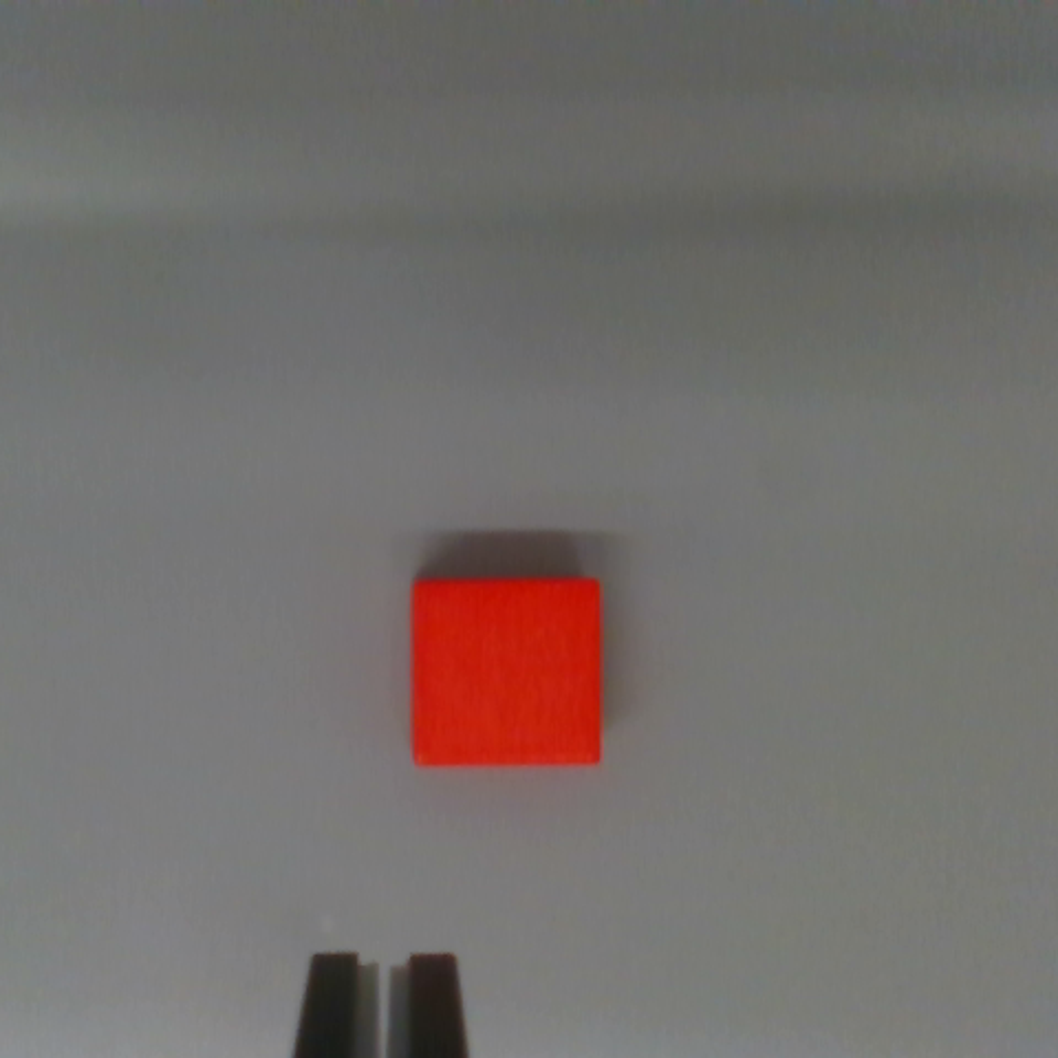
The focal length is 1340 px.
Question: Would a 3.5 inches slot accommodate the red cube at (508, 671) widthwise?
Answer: yes

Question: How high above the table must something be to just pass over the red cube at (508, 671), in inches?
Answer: around 0.8 inches

